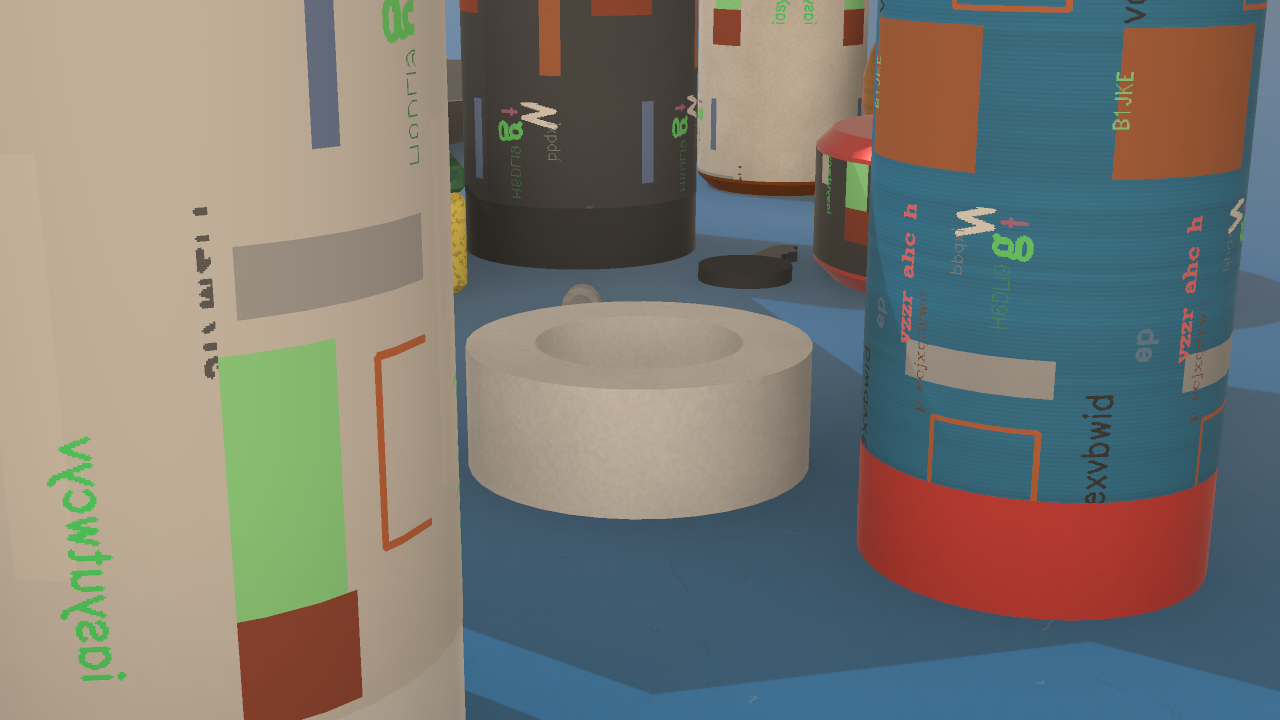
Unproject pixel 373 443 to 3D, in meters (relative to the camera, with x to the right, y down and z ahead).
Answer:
(-0.022, 0.007, 0.132)

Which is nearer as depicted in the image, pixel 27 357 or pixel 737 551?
pixel 27 357

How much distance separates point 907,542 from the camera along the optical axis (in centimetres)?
19.7

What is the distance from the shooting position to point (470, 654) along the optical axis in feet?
0.59

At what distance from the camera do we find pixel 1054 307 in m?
0.18

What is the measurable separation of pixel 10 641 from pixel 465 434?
0.14m

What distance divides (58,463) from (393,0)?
0.04m

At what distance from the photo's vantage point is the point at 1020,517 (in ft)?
0.61

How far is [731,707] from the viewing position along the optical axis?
0.17m

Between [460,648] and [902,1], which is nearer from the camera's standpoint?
[460,648]

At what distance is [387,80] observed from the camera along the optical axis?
4.99 inches

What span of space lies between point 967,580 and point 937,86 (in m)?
0.06

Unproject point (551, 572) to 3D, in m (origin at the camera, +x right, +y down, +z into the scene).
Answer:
(-0.011, 0.027, 0.203)

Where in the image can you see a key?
[750,269]

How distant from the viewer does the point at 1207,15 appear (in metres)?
0.17

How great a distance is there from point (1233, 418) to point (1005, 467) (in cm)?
10.0

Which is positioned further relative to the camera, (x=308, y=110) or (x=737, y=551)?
(x=737, y=551)

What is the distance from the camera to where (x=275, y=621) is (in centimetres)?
12.8
